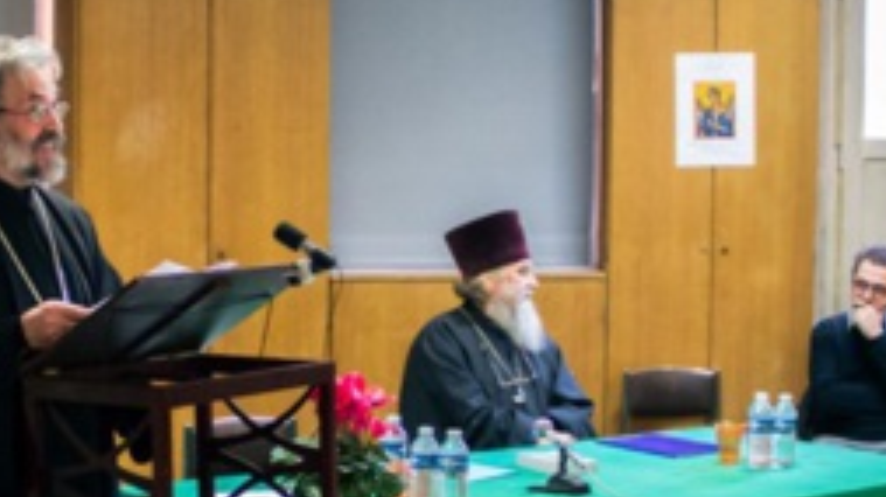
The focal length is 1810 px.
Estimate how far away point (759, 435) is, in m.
4.570
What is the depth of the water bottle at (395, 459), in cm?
390.6
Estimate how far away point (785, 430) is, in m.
4.605
